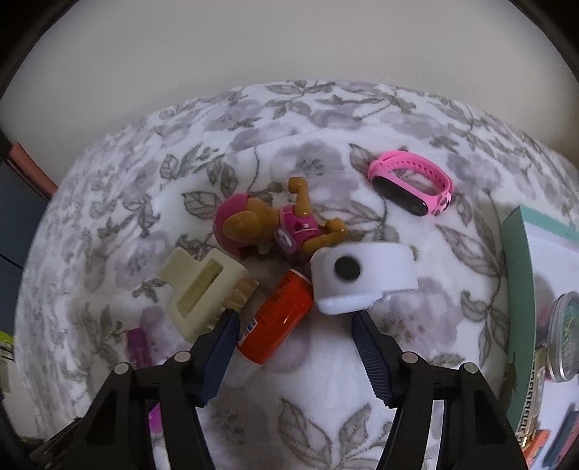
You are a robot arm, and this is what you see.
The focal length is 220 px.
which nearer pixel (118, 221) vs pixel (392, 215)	pixel (392, 215)
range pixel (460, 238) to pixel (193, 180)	227 millimetres
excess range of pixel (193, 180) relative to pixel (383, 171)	47 millimetres
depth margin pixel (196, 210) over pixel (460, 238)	45 millimetres
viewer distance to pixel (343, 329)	120 millimetres
